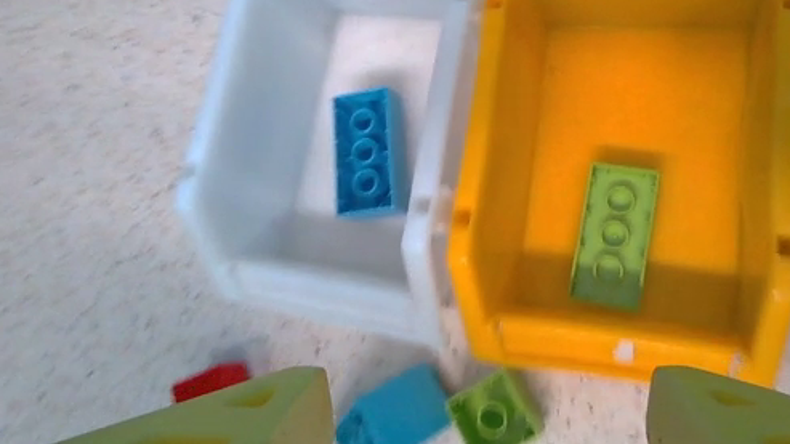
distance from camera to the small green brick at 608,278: 11.2 in
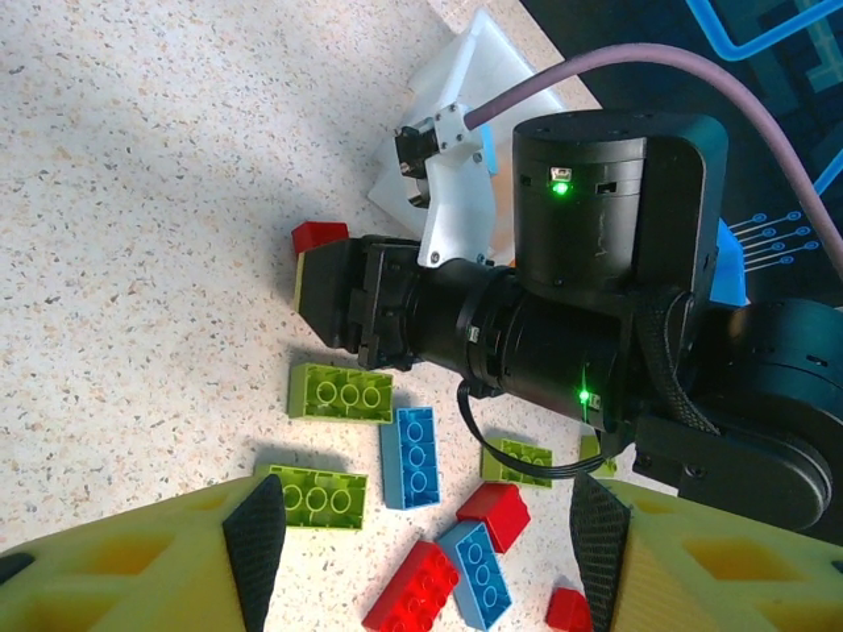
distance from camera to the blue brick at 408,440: 13.3 in
